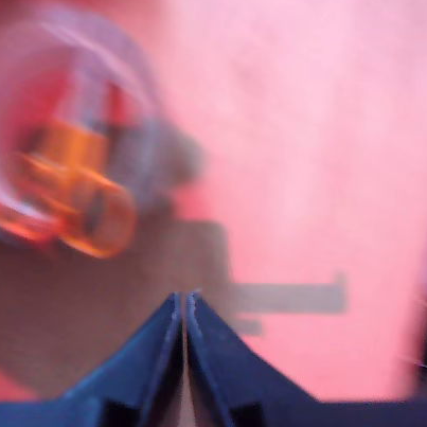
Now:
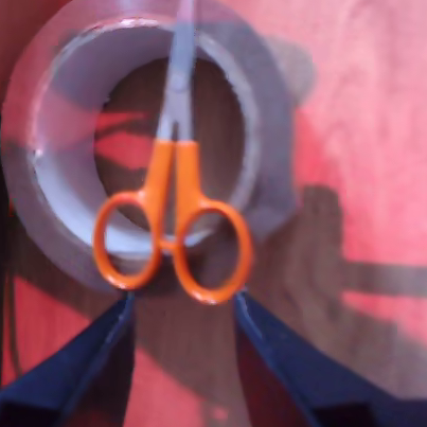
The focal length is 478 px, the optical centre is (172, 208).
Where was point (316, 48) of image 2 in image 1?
[205, 97]
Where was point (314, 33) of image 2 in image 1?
[206, 87]
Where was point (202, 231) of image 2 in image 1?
[99, 205]
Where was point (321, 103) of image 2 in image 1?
[203, 138]
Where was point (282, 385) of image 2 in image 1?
on the gripper
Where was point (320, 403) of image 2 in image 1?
on the gripper
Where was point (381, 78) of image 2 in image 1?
[247, 128]
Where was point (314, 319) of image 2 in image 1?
hidden
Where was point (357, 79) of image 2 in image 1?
[230, 126]
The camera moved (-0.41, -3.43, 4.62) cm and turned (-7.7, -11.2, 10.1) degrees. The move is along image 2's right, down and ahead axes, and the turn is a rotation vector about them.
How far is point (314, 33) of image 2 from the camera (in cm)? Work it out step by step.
Same point in image 1: (206, 87)
Lens distortion: small
Corrected for the turn = (206, 87) rotated by (7.7, 11.2, -10.1) degrees = (276, -2)
Shift in x = 276 - 314 = -38 px
Pixels from centre = 276 - 172 = 104 px
Depth = (focal length × move right - pixels from centre × move ahead) / shift = (478 × (-0.41) - 104 × 4.62) / (-38) = (-195.98 - 480.48) / (-38) = -676.46 / (-38) = 17.8 cm
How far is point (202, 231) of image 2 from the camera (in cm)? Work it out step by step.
Same point in image 1: (99, 205)
Lens distortion: small
Corrected for the turn = (99, 205) rotated by (7.7, 11.2, -10.1) degrees = (187, 145)
Shift in y = 145 - 231 = -86 px
Pixels from centre = 145 - 208 = -63 px
Depth = (focal length × move down - pixels from centre × move ahead) / shift = (478 × (-3.43) - (-63) × 4.62) / (-86) = (-1639.54 - (-291.06)) / (-86) = -1348.48 / (-86) = 15.7 cm
